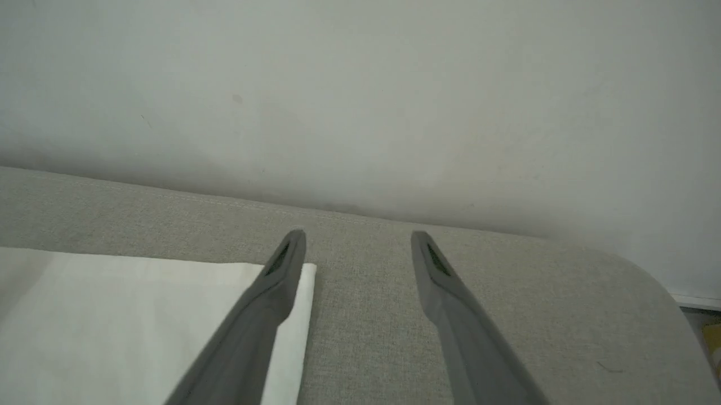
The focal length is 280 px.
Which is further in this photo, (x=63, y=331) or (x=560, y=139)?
(x=560, y=139)

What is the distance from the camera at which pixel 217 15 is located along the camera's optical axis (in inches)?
7.93

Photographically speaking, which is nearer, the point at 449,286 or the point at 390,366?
the point at 449,286

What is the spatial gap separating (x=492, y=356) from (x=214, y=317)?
0.20 m

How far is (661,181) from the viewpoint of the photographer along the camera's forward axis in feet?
0.89

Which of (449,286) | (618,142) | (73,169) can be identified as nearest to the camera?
(449,286)

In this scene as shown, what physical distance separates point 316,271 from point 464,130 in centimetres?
18.5

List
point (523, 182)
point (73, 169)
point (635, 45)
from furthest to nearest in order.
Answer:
point (73, 169) → point (523, 182) → point (635, 45)

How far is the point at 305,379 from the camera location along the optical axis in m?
0.18

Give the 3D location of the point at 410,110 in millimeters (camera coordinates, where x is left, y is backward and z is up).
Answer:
(-47, -248, 83)

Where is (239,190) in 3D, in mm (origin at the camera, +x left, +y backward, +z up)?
(172, -401, 17)

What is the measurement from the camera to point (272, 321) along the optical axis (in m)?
0.08

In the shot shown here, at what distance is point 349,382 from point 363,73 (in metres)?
0.23

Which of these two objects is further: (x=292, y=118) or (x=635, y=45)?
(x=292, y=118)

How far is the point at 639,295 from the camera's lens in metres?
0.25

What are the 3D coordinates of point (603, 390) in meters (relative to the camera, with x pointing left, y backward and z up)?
(-0.179, -0.191, -0.137)

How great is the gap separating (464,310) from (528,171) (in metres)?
0.27

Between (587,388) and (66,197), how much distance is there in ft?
1.60

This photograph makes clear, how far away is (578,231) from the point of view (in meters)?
0.36

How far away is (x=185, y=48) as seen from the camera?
22.6cm

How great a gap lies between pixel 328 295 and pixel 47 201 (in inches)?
11.83

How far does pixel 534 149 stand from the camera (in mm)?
264

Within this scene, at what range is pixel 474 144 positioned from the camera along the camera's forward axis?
270 mm
